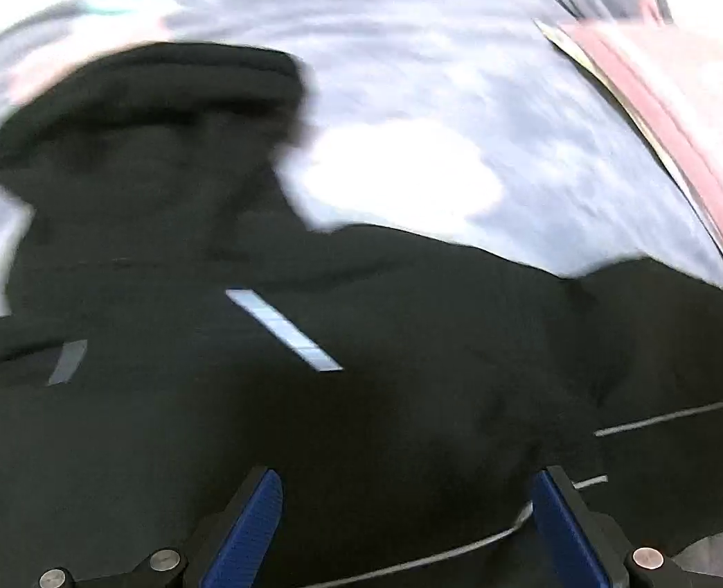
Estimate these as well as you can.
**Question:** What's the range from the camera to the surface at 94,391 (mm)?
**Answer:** ~217mm.

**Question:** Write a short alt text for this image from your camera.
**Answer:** A black garment with pale reflective-looking strips lies on a grey and white patterned fabric, seen from above a gripper with blue pads.

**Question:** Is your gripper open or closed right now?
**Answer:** Your gripper is open, with a clear gap between its two blue-padded fingers.

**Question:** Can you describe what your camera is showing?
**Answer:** A black, high-necked garment with light strips and thin pale lines is spread over a soft grey and white patterned cloth, with something pink and white at the upper right and your two blue-padded gripper fingers at the bottom.

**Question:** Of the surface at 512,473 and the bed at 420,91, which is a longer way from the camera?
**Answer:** The bed at 420,91.

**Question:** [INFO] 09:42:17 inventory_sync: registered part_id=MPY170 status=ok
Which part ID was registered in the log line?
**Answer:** MPY170

